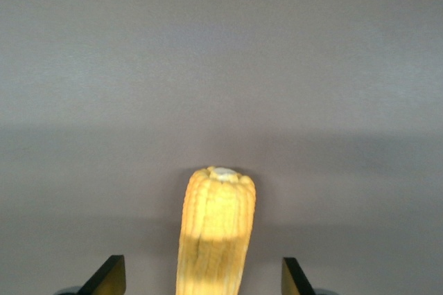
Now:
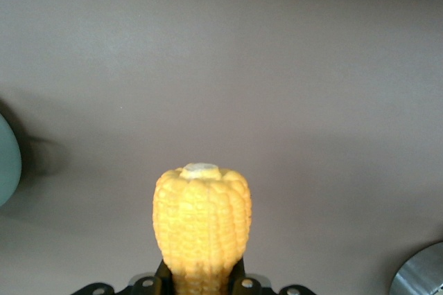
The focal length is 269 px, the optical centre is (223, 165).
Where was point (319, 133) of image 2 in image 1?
[343, 172]
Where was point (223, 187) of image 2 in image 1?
moved
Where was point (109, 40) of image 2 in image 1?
out of view
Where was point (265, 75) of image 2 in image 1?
[211, 56]
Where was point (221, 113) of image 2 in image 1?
[129, 147]
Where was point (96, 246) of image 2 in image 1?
out of view
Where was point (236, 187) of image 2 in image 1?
moved
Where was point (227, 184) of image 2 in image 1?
moved
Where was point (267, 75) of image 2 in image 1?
[214, 58]
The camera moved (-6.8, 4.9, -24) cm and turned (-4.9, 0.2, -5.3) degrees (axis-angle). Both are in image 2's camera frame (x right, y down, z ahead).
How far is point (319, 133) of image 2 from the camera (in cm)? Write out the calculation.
Same point in image 1: (343, 172)
Lens distortion: small
With the camera's turn undone = (343, 172) rotated by (4.9, -0.2, 5.3) degrees = (342, 160)
Parallax in y = 160 - 133 = 27 px
Pixels from centre = 160 - 165 = -5 px
Depth = (focal length * move down - pixels from centre * move ahead) / parallax = (269 * 4.9 - (-5) * (-24)) / 27 = (1318.1 - 120) / 27 = 1198.1 / 27 = 44.4 cm
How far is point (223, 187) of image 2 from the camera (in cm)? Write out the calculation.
Same point in image 1: it moved, so can't triangulate
Depth: about 12.4 cm
